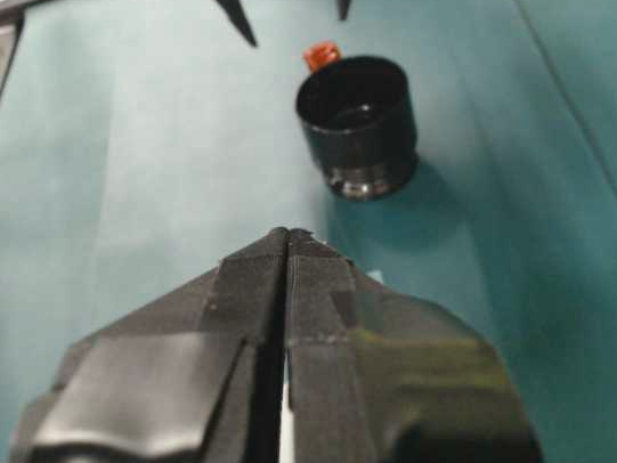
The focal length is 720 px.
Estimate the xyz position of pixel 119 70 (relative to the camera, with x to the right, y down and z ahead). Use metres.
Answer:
(-0.174, -0.148, 0.661)

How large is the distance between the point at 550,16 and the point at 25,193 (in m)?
0.437

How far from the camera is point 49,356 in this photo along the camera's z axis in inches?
17.97

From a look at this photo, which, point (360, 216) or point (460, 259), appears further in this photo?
point (360, 216)

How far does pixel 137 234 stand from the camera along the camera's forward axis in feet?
1.672

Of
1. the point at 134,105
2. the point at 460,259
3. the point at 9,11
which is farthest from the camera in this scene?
the point at 9,11

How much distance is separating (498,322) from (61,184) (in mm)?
363

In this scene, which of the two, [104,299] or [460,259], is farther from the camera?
[104,299]

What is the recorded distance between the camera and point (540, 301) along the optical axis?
0.390 meters

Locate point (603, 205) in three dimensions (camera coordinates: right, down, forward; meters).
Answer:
(0.176, -0.015, 0.421)

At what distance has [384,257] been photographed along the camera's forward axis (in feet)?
1.438

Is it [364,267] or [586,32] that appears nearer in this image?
[364,267]

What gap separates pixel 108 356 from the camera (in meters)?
0.064

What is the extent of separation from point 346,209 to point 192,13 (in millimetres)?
327

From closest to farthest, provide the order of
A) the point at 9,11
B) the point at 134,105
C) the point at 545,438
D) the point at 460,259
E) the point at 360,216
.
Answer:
the point at 545,438, the point at 460,259, the point at 360,216, the point at 134,105, the point at 9,11

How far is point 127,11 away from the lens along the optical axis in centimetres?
73.2

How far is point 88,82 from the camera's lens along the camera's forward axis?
66.1 cm

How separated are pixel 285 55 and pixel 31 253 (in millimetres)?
260

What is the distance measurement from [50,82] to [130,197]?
0.213 meters

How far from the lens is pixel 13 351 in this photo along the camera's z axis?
0.467 meters

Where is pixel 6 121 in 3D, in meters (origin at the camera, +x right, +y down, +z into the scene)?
(-0.274, -0.100, 0.653)

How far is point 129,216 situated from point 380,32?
0.834 ft

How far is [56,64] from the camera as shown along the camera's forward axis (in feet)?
2.290
